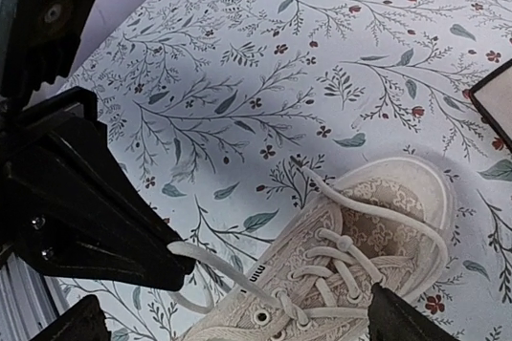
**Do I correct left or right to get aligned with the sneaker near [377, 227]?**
right

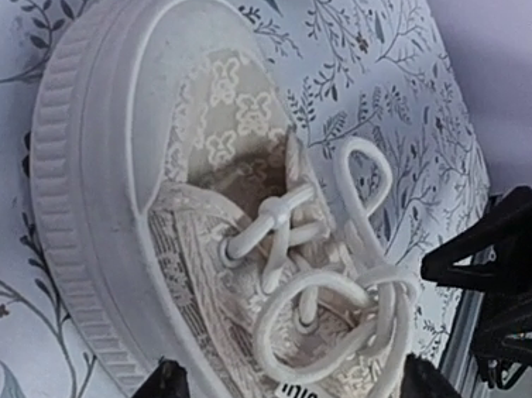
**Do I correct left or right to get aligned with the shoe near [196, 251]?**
left

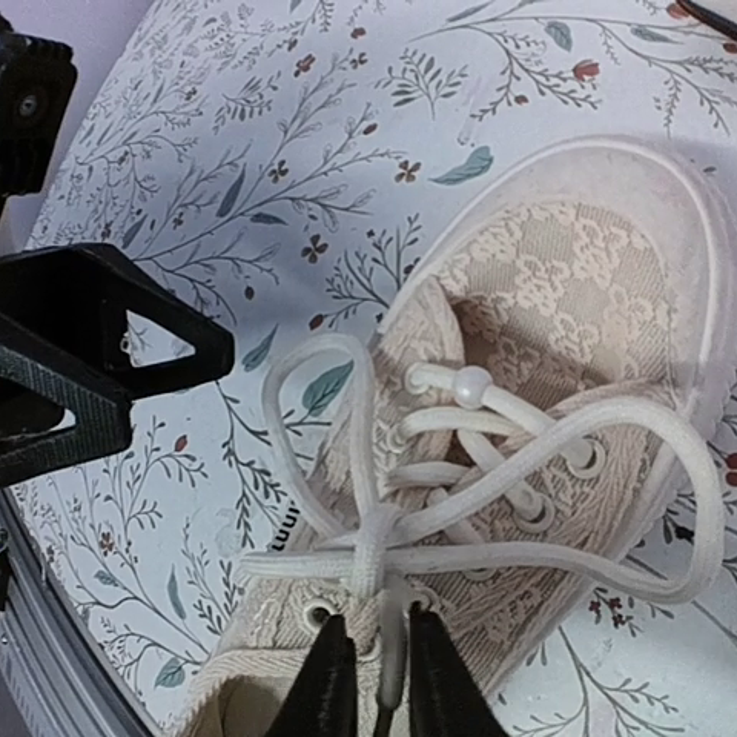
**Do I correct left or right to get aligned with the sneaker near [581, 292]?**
right

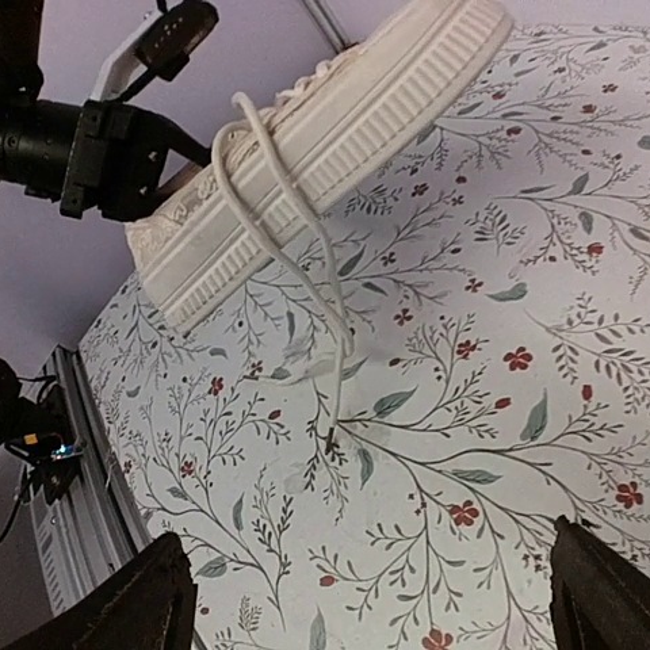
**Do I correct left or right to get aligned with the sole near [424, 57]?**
right

